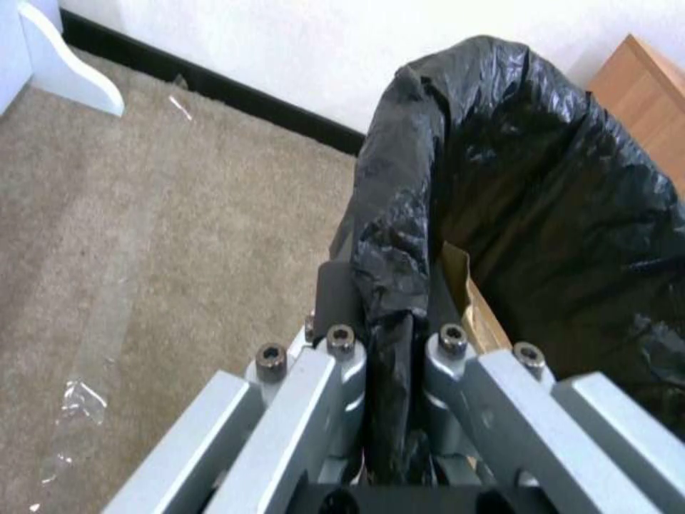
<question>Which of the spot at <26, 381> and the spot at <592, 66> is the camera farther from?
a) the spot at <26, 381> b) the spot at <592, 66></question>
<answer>b</answer>
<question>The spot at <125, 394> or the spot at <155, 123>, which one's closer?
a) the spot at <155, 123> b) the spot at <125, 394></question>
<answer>b</answer>
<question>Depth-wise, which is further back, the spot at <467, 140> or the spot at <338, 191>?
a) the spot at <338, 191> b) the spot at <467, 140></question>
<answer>a</answer>
